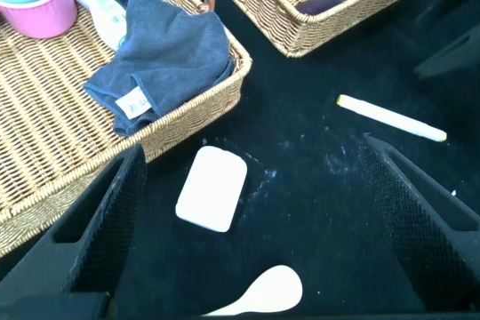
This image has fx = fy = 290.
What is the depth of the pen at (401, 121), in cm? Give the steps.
Physical size ≈ 15.7 cm
Edges: (337, 98), (446, 138)
Apparent size = √((446 − 337)² + (138 − 98)²) = 116 px
Distance = focal length × physical size / apparent size = 290 × 15.7 / 116 = 39.2 cm
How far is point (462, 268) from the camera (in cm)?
6.8
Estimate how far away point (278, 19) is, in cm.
38.8
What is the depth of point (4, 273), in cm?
26.9
